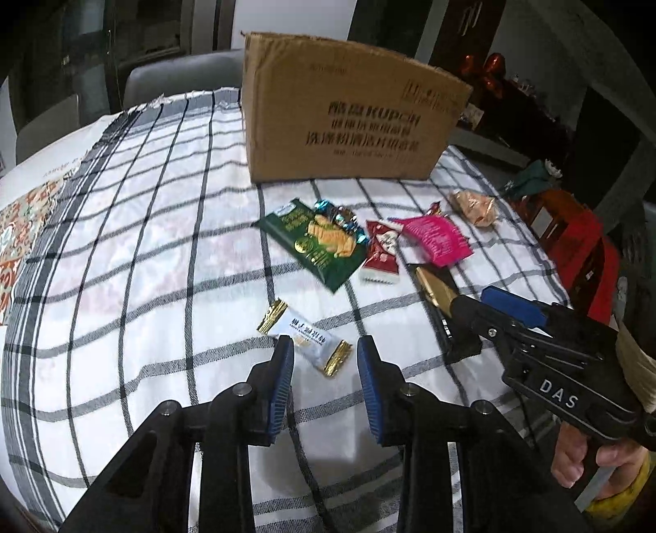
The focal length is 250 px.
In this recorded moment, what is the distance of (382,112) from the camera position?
201mm

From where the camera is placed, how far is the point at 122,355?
5.03 inches

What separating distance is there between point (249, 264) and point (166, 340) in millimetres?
85

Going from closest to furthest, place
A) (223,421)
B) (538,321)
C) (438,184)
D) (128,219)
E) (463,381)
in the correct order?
(223,421), (538,321), (463,381), (128,219), (438,184)

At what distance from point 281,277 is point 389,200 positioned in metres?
0.16

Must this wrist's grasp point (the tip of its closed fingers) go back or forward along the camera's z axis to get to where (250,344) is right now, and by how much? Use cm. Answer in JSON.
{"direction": "forward", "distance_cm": 2.3}

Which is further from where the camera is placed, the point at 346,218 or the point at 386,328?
the point at 346,218

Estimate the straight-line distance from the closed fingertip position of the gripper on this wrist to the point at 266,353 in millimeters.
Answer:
44

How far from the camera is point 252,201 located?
0.23m

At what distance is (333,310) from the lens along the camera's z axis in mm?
178

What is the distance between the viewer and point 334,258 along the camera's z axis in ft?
0.63

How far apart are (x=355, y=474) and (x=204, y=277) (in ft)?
0.56

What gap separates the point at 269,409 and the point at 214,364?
0.283ft

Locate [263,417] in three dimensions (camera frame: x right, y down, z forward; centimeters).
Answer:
(-1.9, 4.4, 6.9)

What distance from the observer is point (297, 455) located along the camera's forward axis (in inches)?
4.70

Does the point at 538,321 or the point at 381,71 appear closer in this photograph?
the point at 538,321

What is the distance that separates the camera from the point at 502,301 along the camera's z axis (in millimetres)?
155

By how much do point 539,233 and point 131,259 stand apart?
30.16 inches

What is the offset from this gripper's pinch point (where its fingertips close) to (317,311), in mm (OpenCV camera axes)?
(-4, -12, 45)

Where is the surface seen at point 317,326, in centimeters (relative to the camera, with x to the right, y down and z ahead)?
(-0.5, 3.3, 16.8)

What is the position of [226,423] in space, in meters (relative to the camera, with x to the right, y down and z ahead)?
(-0.029, 0.042, 0.061)

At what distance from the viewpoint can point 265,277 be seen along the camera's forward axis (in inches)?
7.20

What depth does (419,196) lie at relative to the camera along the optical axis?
28.3 centimetres

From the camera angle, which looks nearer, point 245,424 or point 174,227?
point 245,424

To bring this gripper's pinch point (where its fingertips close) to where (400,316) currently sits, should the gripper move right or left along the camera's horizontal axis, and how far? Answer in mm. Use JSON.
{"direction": "right", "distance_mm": 58}

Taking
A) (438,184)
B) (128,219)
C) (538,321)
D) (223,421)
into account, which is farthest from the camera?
(438,184)

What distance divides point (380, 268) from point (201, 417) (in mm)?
161
